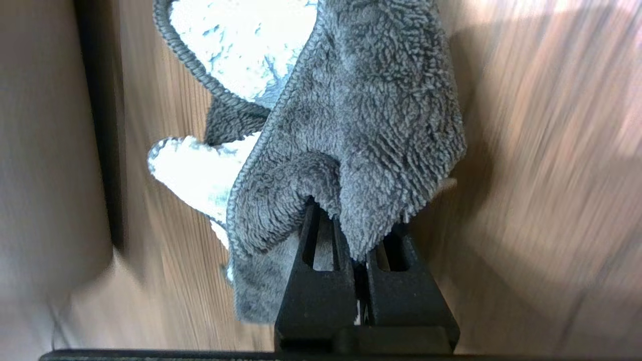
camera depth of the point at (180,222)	25.7 centimeters.
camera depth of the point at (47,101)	22.2 centimeters.
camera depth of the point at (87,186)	28.1 centimeters.
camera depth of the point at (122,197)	31.5 centimeters.
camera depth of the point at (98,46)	23.7 centimeters.
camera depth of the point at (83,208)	28.6 centimeters.
